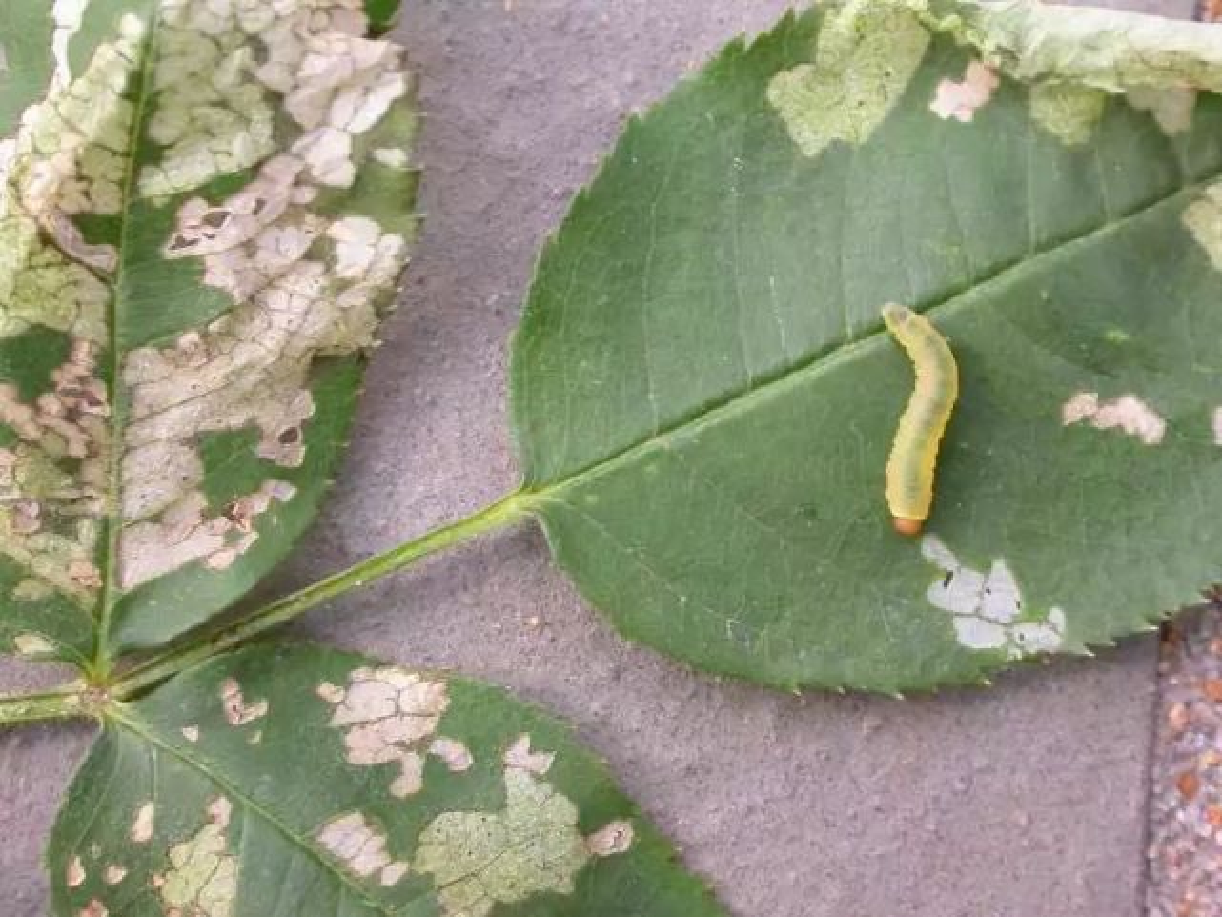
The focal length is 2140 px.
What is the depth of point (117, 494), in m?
0.129
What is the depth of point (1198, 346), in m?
0.124
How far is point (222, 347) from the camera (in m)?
0.127
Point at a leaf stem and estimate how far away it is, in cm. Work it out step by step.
Location: (317, 595)
Edges: (111, 691), (527, 500)
Apparent size = √((527 - 111)² + (691 - 500)²) = 458 px
Actual size ≈ 2.8 cm
Distance = focal length · actual size / apparent size = 2140 · 2.8 / 458 = 13.1 cm
